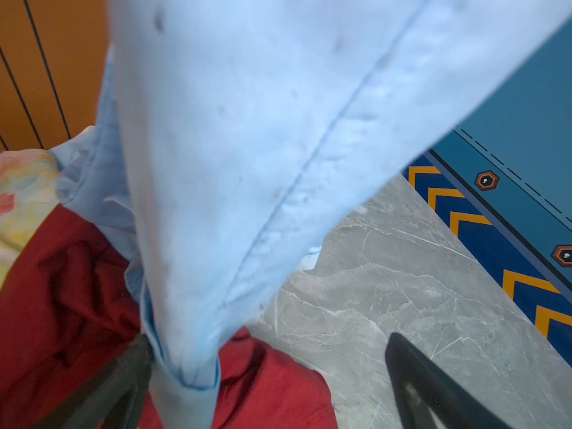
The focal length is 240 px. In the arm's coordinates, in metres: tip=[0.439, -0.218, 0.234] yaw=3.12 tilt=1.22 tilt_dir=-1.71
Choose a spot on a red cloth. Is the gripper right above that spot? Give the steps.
Red cloth: pixel (62, 319)
Spot straight below the gripper: (214, 397)
Gap right in the image ≈ -0.124 m
Gap up in the image ≈ 0.043 m
Image right, in the arm's axes = (cos(yaw), sin(yaw)) = (cos(3.12), sin(3.12)) = (-1.000, 0.022)
Image up, in the arm's axes = (-sin(yaw), cos(yaw)) = (-0.022, -1.000)
Move = gap right × image right + gap up × image up = -0.124 × (-1.000, 0.022) + 0.043 × (-0.022, -1.000) = (0.123, -0.046) m
Target = tip + move = (0.439, -0.218) + (0.123, -0.046) = (0.562, -0.264) m
Distance to move = √(0.123² + (-0.046)²) = 0.131 m
Lined up (within 0.02 m)? 0.131 ≥ 0.02, so no
